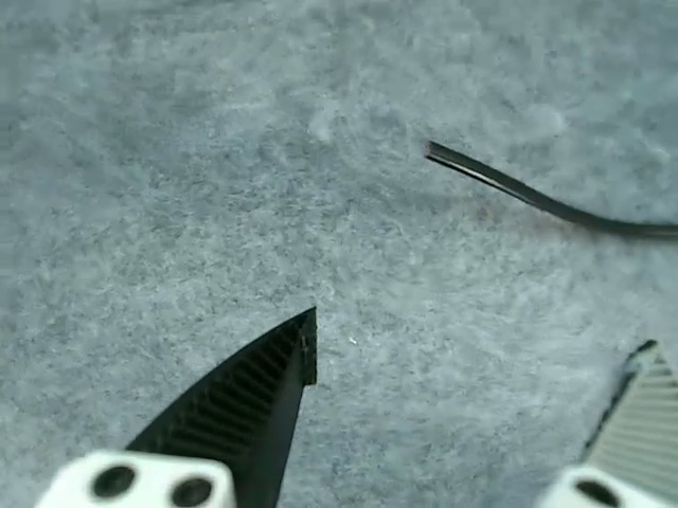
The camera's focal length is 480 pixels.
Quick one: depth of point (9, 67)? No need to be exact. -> That's 6 inches.
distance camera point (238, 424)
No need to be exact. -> Close to 4 inches.
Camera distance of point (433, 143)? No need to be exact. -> I'd say 6 inches.
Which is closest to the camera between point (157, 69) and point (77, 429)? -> Point (157, 69) is closer.
